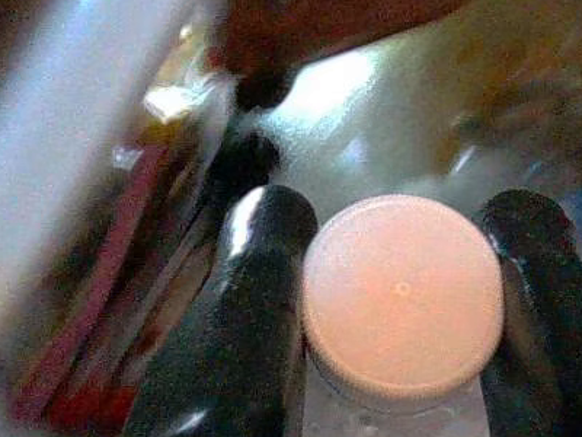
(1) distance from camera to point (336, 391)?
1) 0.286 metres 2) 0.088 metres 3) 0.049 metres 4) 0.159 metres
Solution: 2) 0.088 metres
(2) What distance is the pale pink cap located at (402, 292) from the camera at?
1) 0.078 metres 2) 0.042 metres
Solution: 1) 0.078 metres
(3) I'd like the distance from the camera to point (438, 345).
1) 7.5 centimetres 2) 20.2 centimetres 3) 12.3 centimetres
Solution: 1) 7.5 centimetres
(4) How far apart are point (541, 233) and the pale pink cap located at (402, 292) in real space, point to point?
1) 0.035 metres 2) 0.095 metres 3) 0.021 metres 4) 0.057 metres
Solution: 3) 0.021 metres
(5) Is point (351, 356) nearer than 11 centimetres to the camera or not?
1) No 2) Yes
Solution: 2) Yes
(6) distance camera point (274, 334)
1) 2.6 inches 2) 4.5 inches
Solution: 1) 2.6 inches
